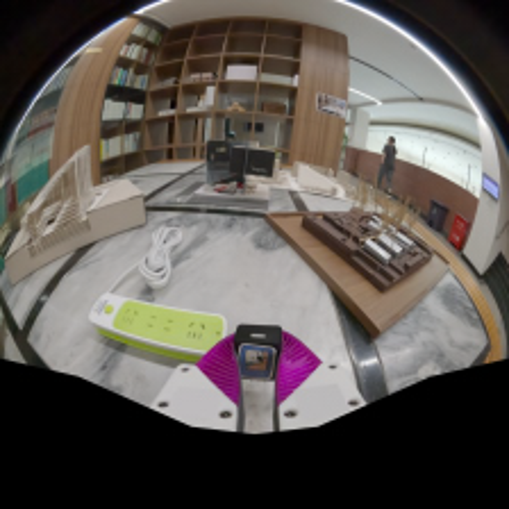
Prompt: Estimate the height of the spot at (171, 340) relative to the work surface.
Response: 3 cm

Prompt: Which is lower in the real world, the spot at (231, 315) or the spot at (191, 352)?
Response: the spot at (231, 315)

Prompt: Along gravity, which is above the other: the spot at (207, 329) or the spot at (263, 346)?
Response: the spot at (263, 346)

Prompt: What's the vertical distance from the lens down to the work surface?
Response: 23 cm

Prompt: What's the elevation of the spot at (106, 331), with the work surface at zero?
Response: 2 cm

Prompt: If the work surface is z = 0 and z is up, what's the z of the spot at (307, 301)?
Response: 0 cm

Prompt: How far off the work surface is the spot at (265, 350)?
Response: 11 cm

